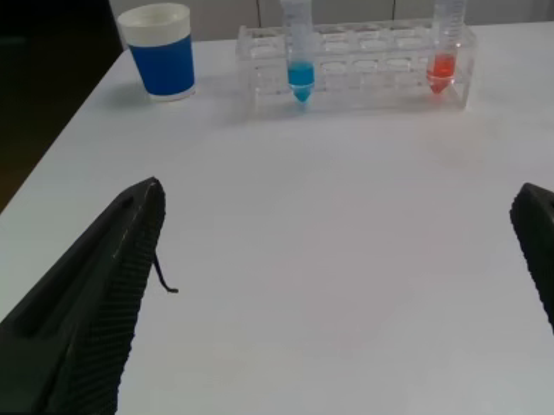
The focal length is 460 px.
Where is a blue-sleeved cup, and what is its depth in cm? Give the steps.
Pixel: (153, 23)
Edges: (152, 5), (160, 100)
Apparent size = √((160 − 152)² + (100 − 5)²) = 95 px
Physical size ≈ 10.6 cm
Depth = focal length × physical size / apparent size = 460 × 10.6 / 95 = 51.3 cm
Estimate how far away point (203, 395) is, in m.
0.263
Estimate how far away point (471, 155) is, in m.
0.422
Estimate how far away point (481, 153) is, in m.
0.423
